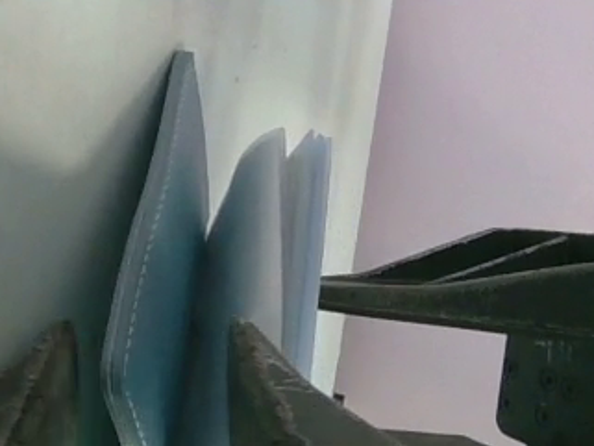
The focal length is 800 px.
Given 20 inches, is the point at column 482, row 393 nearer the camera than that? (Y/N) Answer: N
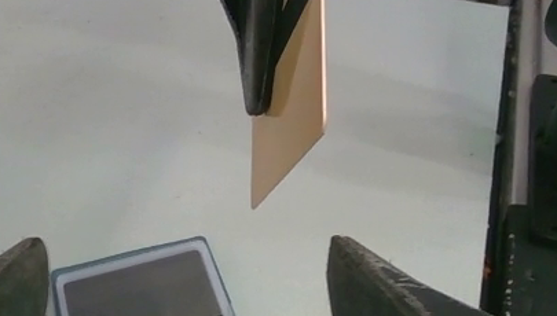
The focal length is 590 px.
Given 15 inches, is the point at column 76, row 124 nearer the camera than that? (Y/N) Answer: N
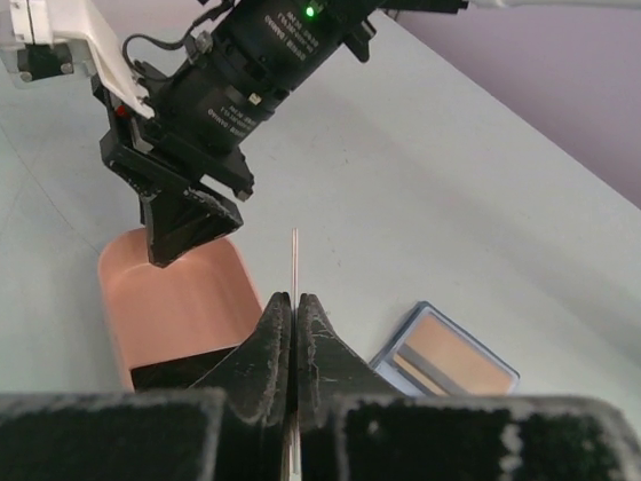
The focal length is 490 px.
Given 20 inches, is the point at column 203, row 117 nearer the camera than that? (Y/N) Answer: Y
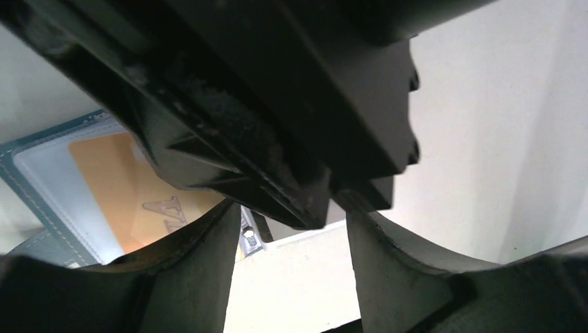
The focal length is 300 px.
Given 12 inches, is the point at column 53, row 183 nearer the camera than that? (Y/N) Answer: Y
